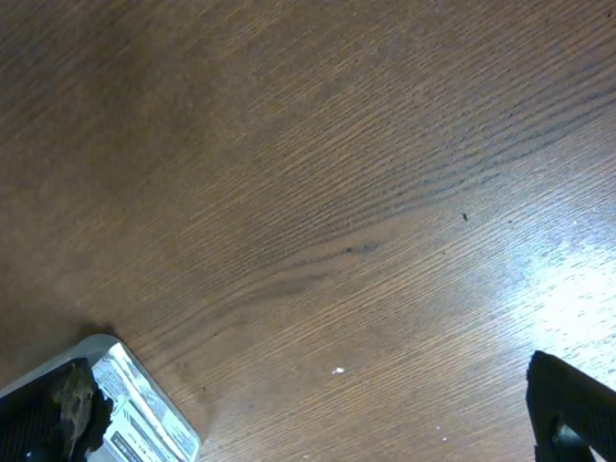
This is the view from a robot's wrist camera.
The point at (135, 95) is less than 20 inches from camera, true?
Yes
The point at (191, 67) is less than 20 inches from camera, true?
Yes
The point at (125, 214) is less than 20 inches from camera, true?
Yes
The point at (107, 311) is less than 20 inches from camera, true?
Yes
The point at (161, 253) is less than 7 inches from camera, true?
No
